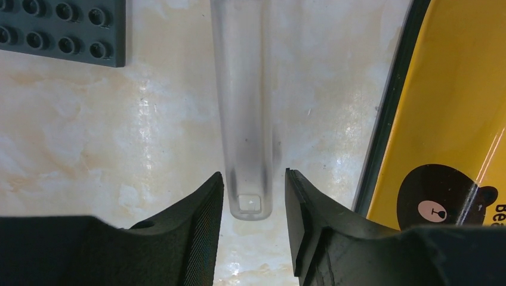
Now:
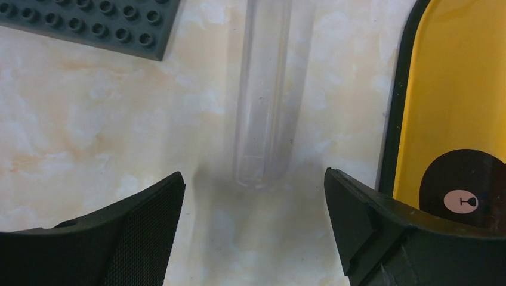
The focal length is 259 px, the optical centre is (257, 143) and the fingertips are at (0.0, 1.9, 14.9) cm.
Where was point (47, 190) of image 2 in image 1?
[54, 204]
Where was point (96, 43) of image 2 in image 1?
[38, 52]
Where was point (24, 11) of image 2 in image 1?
out of view
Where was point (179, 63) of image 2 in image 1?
[146, 66]
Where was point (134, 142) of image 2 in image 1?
[121, 155]
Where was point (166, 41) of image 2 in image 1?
[124, 42]
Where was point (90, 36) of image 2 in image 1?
[27, 47]
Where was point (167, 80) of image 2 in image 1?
[138, 87]
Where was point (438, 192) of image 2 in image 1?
[415, 199]
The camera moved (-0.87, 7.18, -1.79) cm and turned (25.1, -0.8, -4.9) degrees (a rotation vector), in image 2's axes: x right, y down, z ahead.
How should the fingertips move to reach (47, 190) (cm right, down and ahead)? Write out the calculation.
Match in image 1: (54, 204)
Lens distortion: small
With the camera's turn undone = (54, 204) rotated by (-25.1, 0.8, 4.9) degrees = (6, 322)
Shift in y = 322 - 190 = 132 px
Pixels from centre = 322 - 143 = 179 px
Depth = (focal length * move down - pixels from centre * move ahead) / shift = (259 * 7.18 - 179 * (-1.79)) / 132 = (1859.62 - (-320.41)) / 132 = 2180.03 / 132 = 16.5 cm
Right of the camera ~ -13.6 cm
Down from the camera ~ 3.1 cm
From the fingertips = (right, down, depth) - fingertips = (-13.6, 3.1, 16.5) - (0.0, 1.9, 14.9) = (-13.6, 1.2, 1.6) cm
Between the fingers? no
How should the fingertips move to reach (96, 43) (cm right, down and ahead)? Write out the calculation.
Match in image 1: (38, 52)
Lens distortion: small
With the camera's turn undone = (38, 52) rotated by (-25.1, 0.8, 4.9) degrees = (61, 153)
Shift in y = 153 - 43 = 110 px
Pixels from centre = 153 - 143 = 10 px
Depth = (focal length * move down - pixels from centre * move ahead) / shift = (259 * 7.18 - 10 * (-1.79)) / 110 = (1859.62 - (-17.9)) / 110 = 1877.52 / 110 = 17.1 cm
Right of the camera ~ -10.8 cm
Down from the camera ~ -6.7 cm
From the fingertips = (right, down, depth) - fingertips = (-10.8, -6.7, 17.1) - (0.0, 1.9, 14.9) = (-10.8, -8.6, 2.2) cm
Between the fingers? no
